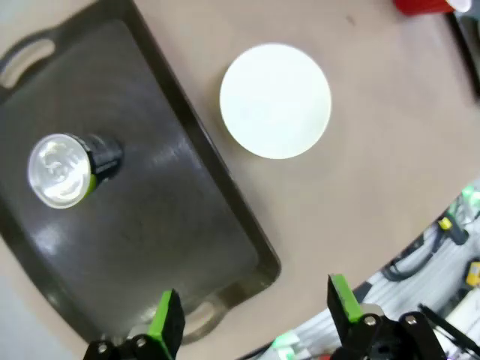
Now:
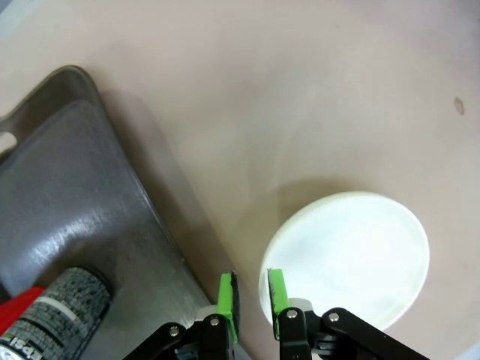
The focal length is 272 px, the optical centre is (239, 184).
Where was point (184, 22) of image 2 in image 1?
out of view
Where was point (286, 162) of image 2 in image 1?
[243, 48]
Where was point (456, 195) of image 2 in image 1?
[361, 73]
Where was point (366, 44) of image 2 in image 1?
out of view
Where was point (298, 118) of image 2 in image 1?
[248, 24]
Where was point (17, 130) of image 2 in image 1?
[61, 37]
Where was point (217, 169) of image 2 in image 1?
[203, 53]
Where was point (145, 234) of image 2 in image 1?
[153, 99]
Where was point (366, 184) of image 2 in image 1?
hidden
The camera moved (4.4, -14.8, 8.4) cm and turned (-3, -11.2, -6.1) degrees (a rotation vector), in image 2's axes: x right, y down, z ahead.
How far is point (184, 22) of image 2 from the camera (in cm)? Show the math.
Same point in image 1: out of view, so can't triangulate
Depth by eye ≈ 15.6 cm
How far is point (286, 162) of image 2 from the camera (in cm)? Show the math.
Same point in image 1: (243, 48)
Lens distortion: too large to triangulate
Depth by eye ≈ 17.9 cm
